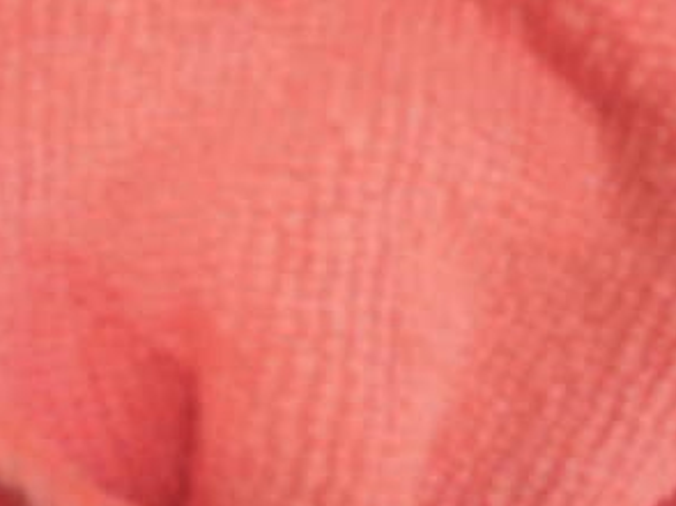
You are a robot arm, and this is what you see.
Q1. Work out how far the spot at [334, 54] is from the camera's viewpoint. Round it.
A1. Around 9 cm.

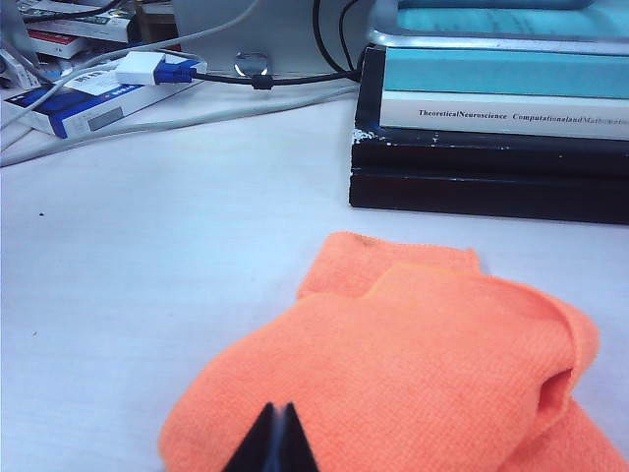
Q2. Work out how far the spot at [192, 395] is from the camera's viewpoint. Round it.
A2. Around 17 cm.

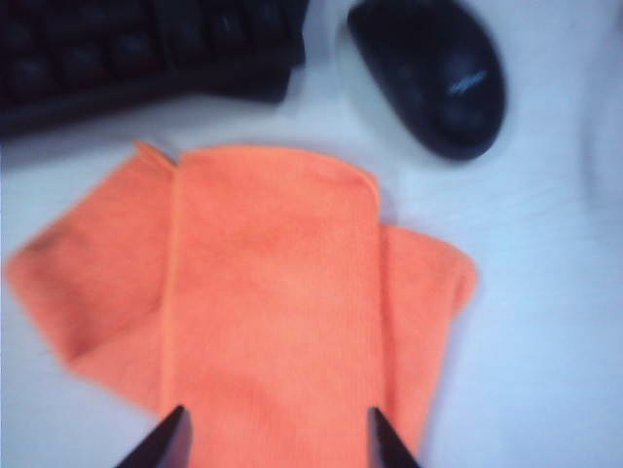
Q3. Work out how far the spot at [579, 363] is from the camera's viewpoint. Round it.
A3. Around 22 cm.

